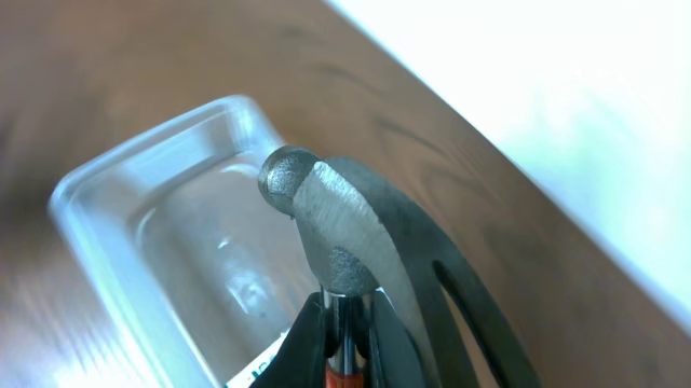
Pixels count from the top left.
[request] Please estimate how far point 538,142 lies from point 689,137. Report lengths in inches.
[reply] 5.2in.
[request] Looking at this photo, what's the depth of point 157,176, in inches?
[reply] 14.1in.
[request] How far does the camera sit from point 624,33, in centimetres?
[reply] 28.7cm.
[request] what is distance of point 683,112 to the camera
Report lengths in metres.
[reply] 0.295m.
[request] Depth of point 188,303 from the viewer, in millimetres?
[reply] 360mm.
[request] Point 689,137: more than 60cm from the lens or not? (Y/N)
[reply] N.
